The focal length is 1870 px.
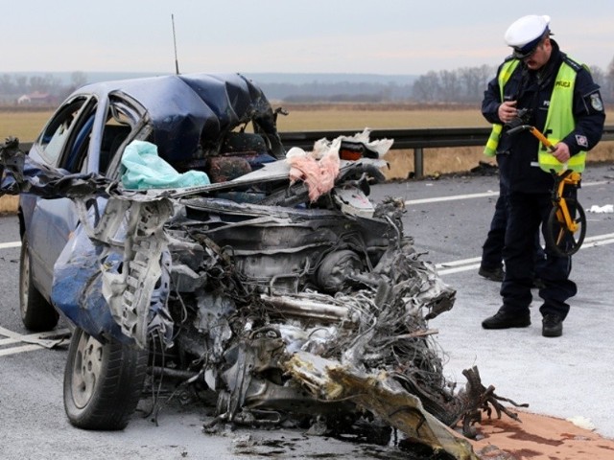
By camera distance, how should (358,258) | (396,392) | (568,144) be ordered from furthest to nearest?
(568,144) → (358,258) → (396,392)

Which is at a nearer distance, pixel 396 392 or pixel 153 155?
pixel 396 392

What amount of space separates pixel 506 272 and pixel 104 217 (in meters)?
5.27

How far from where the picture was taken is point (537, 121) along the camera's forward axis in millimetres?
13485

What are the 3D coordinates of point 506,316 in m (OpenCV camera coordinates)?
(1.46, 0.64, 13.72)

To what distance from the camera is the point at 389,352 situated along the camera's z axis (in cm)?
917

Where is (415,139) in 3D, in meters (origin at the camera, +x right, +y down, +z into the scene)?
(1.75, -1.46, 30.07)

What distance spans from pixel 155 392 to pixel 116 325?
1263 mm

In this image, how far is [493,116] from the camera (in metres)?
13.9

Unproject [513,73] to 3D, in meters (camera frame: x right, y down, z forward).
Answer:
(1.52, -1.15, 13.76)

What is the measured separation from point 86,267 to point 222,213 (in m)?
0.93

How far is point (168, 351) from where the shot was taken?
981cm

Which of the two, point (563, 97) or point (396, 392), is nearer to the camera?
point (396, 392)

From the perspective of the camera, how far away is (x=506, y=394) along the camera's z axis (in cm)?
1088

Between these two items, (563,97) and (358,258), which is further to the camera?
(563,97)

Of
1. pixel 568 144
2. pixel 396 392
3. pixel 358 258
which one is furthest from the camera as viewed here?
pixel 568 144

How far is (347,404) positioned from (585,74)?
5.10m

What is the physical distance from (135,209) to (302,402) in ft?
3.95

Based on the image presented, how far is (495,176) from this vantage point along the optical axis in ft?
99.6

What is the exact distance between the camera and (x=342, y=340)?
355 inches

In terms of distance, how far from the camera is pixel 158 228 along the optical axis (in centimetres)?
870

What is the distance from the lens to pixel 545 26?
1309 centimetres

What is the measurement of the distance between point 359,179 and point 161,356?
1873 mm
